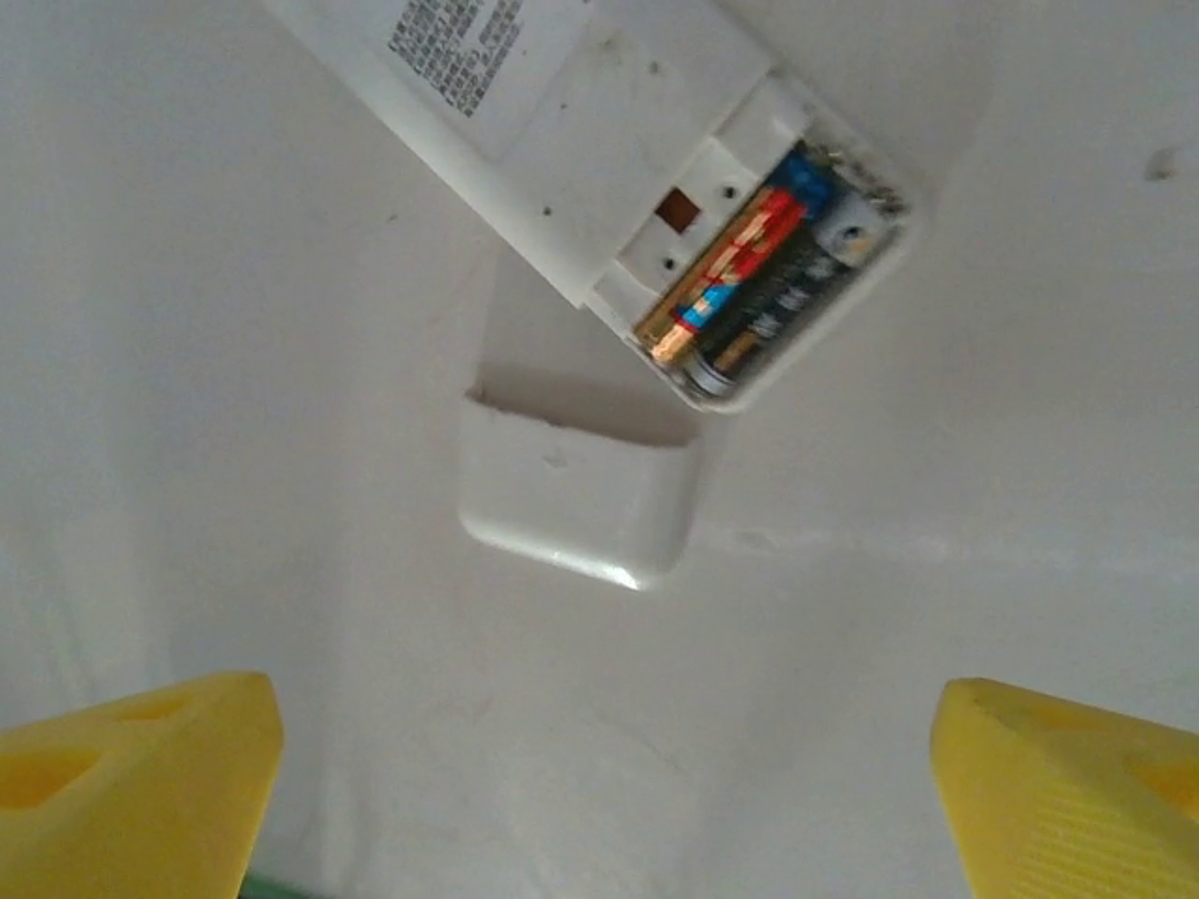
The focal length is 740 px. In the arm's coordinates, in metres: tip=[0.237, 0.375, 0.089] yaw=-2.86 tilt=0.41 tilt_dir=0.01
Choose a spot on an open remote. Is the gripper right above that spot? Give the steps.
Open remote: at (544, 132)
Spot straight below the gripper: (738, 499)
Error right in the picture ≈ -0.035 m
Error up in the picture ≈ 0.071 m
Picture right, in the arm's axes = (cos(yaw), sin(yaw)) = (cos(-2.86), sin(-2.86)) = (-0.961, -0.278)
Picture up, in the arm's axes = (-sin(yaw), cos(yaw)) = (0.278, -0.961)
Move = error right × picture right + error up × picture up = -0.035 × (-0.961, -0.278) + 0.071 × (0.278, -0.961) = (0.053, -0.059) m
Goal = tip + move = (0.237, 0.375) + (0.053, -0.059) = (0.290, 0.316) m
Length of the move = √(0.053² + (-0.059)²) = 0.079 m
Lined up (within 0.02 m)? 0.079 ≥ 0.02, so no
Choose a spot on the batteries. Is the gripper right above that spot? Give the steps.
Batteries: at (754, 285)
Spot straight below the gripper: (738, 499)
Error right in the picture ≈ 0.002 m
Error up in the picture ≈ 0.046 m
Picture right, in the arm's axes = (cos(yaw), sin(yaw)) = (cos(-2.86), sin(-2.86)) = (-0.961, -0.278)
Picture up, in the arm's axes = (-sin(yaw), cos(yaw)) = (0.278, -0.961)
Move = error right × picture right + error up × picture up = 0.002 × (-0.961, -0.278) + 0.046 × (0.278, -0.961) = (0.011, -0.045) m
Goal = tip + move = (0.237, 0.375) + (0.011, -0.045) = (0.248, 0.330) m
Length of the move = √(0.011² + (-0.045)²) = 0.046 m
Lined up (within 0.02 m)? 0.046 ≥ 0.02, so no
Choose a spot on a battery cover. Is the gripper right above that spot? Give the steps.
Battery cover: at (585, 491)
Spot straight below the gripper: (738, 499)
Error right in the picture ≈ -0.036 m
Error up in the picture ≈ -0.004 m
Picture right, in the arm's axes = (cos(yaw), sin(yaw)) = (cos(-2.86), sin(-2.86)) = (-0.961, -0.278)
Picture up, in the arm's axes = (-sin(yaw), cos(yaw)) = (0.278, -0.961)
Move = error right × picture right + error up × picture up = -0.036 × (-0.961, -0.278) + (-0.004) × (0.278, -0.961) = (0.033, 0.014) m
Goal = tip + move = (0.237, 0.375) + (0.033, 0.014) = (0.270, 0.389) m
Length of the move = √(0.033² + 0.014²) = 0.036 m
Lined up (within 0.02 m)? 0.036 ≥ 0.02, so no
